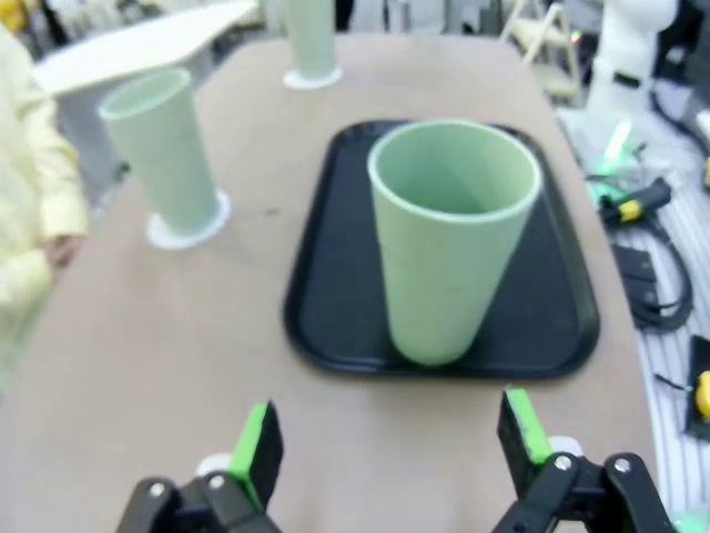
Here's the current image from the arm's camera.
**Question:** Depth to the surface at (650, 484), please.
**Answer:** Its depth is about 7.1cm.

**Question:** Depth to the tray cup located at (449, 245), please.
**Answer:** Its depth is about 18.0cm.

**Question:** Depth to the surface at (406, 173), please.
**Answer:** Its depth is about 23.2cm.

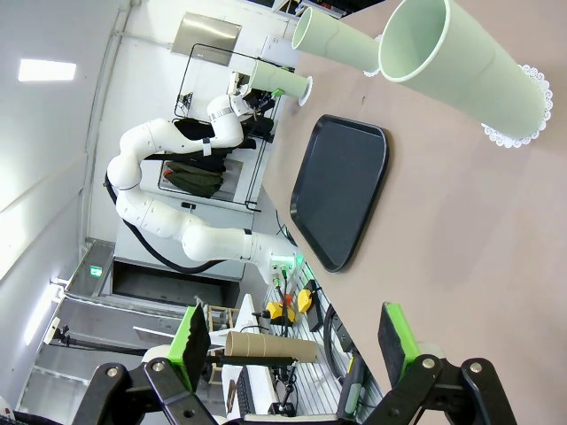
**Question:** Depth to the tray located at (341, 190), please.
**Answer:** Its depth is about 59.8cm.

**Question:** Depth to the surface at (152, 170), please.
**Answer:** Its depth is about 412.2cm.

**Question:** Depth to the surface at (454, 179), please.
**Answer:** Its depth is about 34.0cm.

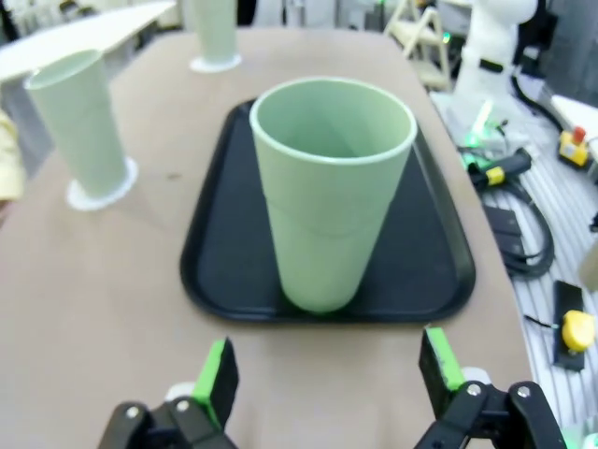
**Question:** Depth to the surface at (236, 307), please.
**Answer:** Its depth is about 27.0cm.

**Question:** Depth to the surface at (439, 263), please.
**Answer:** Its depth is about 30.2cm.

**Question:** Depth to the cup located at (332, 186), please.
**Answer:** Its depth is about 15.1cm.

